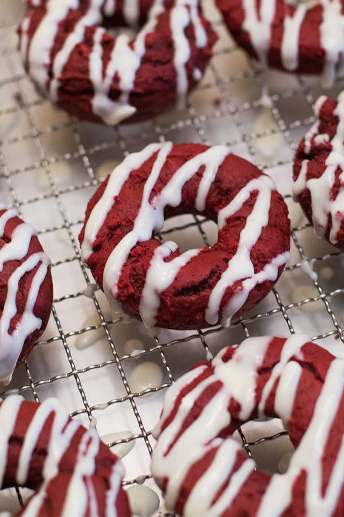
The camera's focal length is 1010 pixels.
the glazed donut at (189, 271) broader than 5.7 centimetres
Yes
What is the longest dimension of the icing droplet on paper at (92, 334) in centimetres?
Approx. 1.8 centimetres
